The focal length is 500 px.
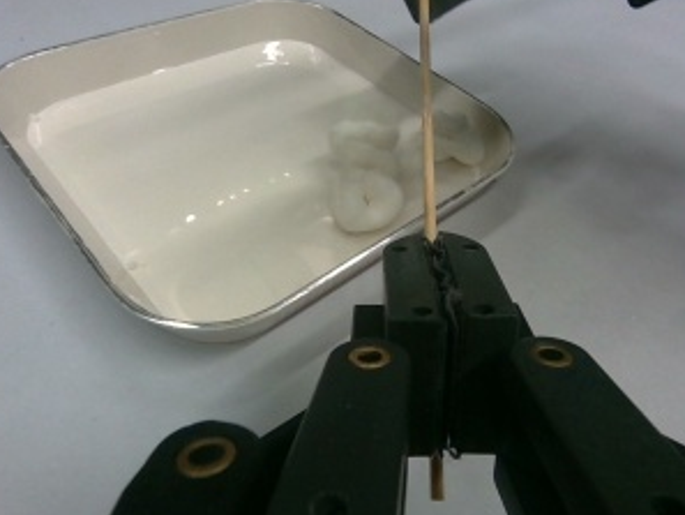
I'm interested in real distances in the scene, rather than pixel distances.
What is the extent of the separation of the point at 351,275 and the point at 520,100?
5.70 inches

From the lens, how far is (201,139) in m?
0.199

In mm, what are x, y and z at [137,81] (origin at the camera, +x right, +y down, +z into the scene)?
(-87, -74, 220)

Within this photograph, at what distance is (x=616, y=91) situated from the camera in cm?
25.2

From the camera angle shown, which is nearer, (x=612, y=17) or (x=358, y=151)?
(x=358, y=151)

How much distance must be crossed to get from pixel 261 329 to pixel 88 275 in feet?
0.193

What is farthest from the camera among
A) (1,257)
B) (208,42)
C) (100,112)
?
(208,42)

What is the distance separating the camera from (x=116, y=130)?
20.0 centimetres

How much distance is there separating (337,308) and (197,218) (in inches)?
2.29

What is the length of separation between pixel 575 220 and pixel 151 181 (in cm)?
15.7

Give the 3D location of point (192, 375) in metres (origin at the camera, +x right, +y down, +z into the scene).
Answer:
(-0.040, 0.031, 0.137)

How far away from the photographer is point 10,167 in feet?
0.607

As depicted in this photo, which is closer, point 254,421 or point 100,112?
point 254,421

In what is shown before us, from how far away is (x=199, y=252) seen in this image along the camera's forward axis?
162mm

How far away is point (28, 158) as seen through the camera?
18.1 cm

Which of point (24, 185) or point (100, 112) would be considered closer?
point (24, 185)

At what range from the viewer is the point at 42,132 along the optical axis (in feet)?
0.640

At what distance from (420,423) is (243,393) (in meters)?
0.072

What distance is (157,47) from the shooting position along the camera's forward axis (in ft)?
0.728

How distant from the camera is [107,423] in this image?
12.7 centimetres

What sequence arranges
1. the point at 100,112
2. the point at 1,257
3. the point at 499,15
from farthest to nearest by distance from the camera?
1. the point at 499,15
2. the point at 100,112
3. the point at 1,257

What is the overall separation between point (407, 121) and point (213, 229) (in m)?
0.098

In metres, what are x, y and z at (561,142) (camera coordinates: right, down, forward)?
(0.099, -0.052, 0.219)
